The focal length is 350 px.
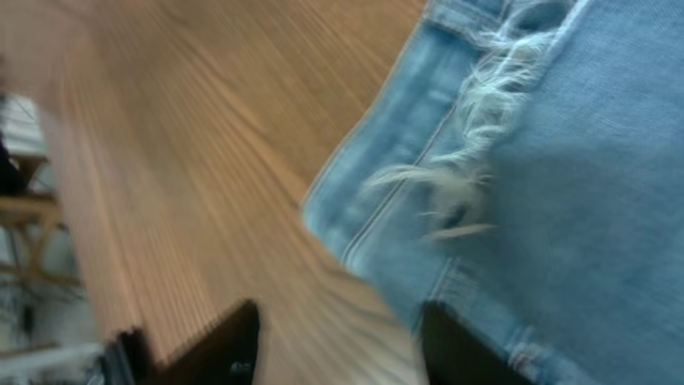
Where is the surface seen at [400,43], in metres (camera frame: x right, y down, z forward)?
(0.040, -0.096, 0.225)

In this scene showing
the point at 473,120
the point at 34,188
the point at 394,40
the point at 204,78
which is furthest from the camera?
the point at 34,188

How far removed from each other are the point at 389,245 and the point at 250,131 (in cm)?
16.8

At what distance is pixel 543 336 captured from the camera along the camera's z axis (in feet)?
0.431

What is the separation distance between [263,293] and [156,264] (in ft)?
0.413

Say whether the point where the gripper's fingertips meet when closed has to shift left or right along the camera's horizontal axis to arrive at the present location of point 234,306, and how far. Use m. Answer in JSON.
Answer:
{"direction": "left", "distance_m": 0.078}

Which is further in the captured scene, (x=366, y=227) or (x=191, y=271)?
(x=191, y=271)

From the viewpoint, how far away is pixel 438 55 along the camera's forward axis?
16.3 cm

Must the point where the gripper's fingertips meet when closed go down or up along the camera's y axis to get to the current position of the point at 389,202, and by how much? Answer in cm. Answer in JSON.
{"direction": "up", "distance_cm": 2.9}

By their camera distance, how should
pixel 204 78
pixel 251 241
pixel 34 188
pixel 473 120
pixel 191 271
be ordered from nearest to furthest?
pixel 473 120 < pixel 251 241 < pixel 191 271 < pixel 204 78 < pixel 34 188

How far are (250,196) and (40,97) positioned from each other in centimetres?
44.4

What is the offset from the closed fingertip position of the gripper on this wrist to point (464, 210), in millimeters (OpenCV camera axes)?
(54, -27, 55)

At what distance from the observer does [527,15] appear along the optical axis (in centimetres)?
13.7

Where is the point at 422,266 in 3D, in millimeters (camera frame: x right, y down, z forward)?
(37, 33, 153)

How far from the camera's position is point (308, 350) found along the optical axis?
0.222 m

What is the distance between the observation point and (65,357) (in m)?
1.627

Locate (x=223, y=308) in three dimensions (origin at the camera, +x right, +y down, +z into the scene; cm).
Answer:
(-8.7, 8.9, 26.2)

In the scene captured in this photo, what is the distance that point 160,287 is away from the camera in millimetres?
301

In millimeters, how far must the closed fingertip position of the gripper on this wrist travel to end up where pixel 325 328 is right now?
135

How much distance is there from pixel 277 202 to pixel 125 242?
7.42 inches

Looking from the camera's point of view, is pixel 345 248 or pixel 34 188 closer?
pixel 345 248

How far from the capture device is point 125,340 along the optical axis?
29.4 centimetres

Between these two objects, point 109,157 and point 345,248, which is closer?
point 345,248

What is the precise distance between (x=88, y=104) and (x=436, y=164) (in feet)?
1.459

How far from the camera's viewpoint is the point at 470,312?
143mm

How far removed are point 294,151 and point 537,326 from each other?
181mm

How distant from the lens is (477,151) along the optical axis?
148 millimetres
